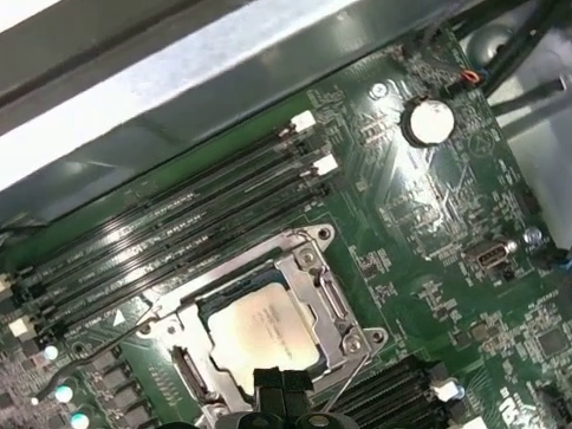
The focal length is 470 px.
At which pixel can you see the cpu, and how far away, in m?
(x=260, y=329), 0.21 m
